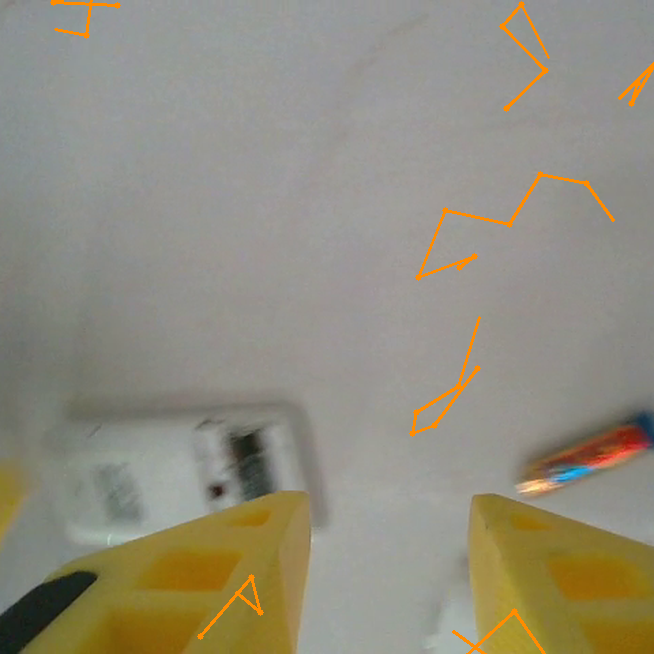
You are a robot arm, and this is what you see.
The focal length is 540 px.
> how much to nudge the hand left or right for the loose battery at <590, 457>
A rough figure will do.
right by 0.06 meters
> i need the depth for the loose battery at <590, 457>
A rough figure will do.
roughly 0.15 meters
